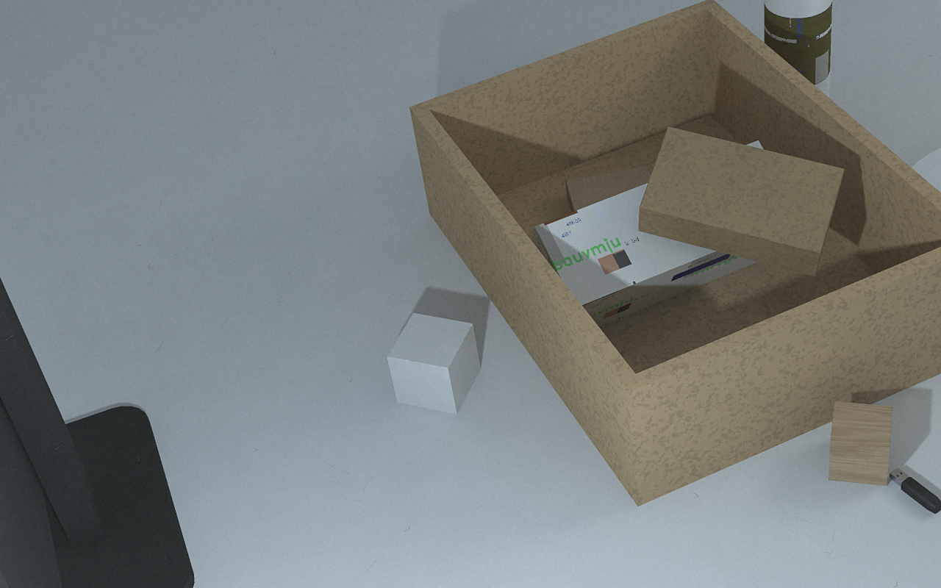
Question: Say how far the plug at x=916, y=491 is from the block at x=434, y=363. Answer in cm. Leave out the unit.
Answer: 37

Question: Say how far point x=326, y=48 is from the box at x=740, y=200. Answer in cm. Leave out the unit.
Answer: 61

Question: Say how far point x=548, y=253 is from point x=120, y=478. Answer in cm. Leave out the unit.
Answer: 38

Question: Say how far point x=359, y=211 is from point x=758, y=303. Answer in cm. Leave out the unit.
Answer: 39

Question: Say how far point x=93, y=466 is from point x=95, y=187. Answer in cm. Leave out the unit.
Answer: 39

Question: Which is further off, point x=758, y=303 or the plug at x=916, y=491?
Answer: point x=758, y=303

Question: Do you think the block at x=434, y=363 or point x=326, y=48 is closer to the camera?
Answer: block at x=434, y=363

